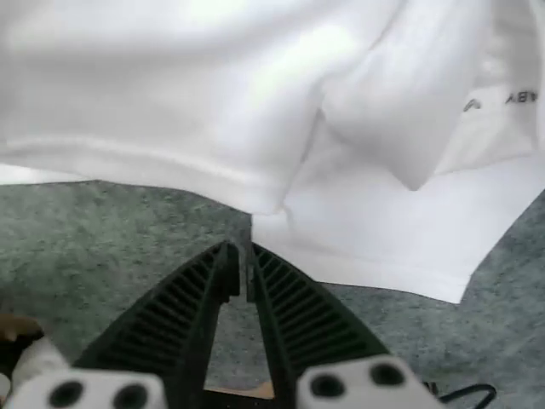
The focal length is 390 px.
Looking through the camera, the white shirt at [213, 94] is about 134 mm away.
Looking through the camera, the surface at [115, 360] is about 83 mm away.
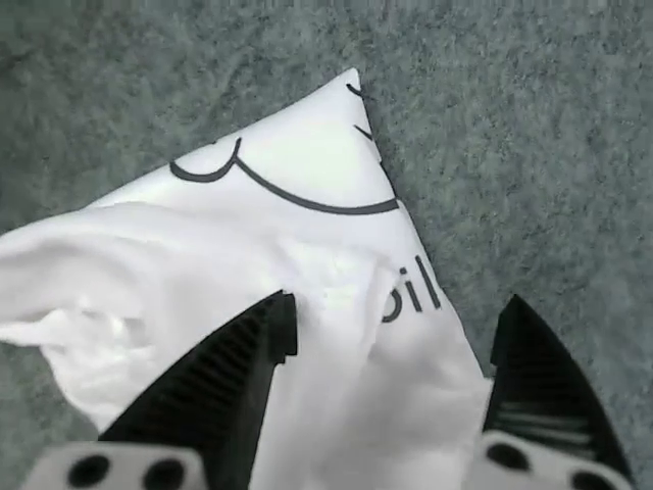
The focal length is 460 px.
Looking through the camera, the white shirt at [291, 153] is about 155 mm away.
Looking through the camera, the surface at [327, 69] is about 164 mm away.
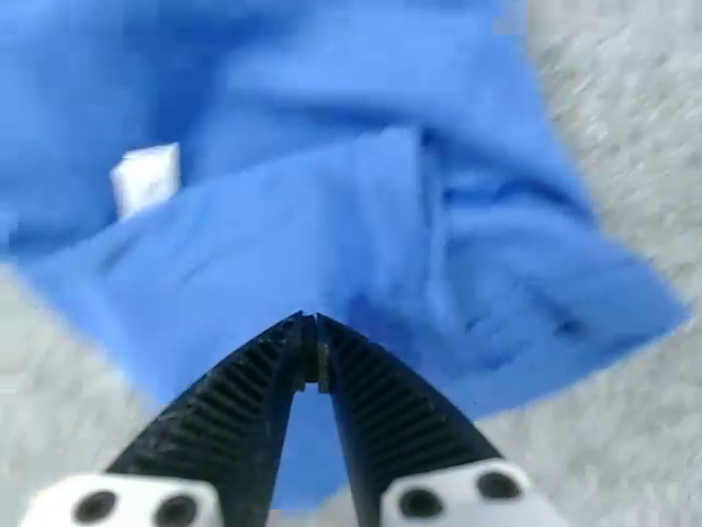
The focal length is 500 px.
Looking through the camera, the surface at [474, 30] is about 138 mm away.
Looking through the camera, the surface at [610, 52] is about 140 mm away.
